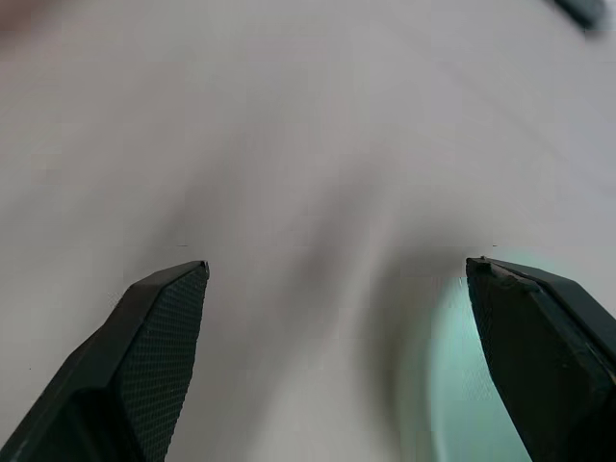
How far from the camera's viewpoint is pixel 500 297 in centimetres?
8.1

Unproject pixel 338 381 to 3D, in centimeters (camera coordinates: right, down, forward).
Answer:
(1.7, 7.3, 18.1)

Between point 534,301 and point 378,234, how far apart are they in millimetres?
160

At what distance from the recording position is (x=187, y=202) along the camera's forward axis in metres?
0.181

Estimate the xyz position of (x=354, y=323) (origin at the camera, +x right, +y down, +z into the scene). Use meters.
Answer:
(0.027, 0.049, 0.198)

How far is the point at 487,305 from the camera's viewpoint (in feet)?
0.288

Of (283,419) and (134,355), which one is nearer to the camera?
(134,355)

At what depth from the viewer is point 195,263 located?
0.097 m

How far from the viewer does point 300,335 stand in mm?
182

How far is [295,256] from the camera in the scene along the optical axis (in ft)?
0.650

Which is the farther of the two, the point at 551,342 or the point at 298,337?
the point at 298,337

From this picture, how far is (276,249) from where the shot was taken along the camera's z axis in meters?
0.194

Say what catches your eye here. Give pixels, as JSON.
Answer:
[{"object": "green bowl", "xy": [491, 386]}]

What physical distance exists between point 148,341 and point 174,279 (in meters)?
0.017

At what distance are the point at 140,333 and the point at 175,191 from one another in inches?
5.02

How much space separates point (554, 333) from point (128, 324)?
0.073 meters

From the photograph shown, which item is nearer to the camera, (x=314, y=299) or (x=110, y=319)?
(x=110, y=319)

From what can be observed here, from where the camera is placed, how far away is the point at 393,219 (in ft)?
0.782
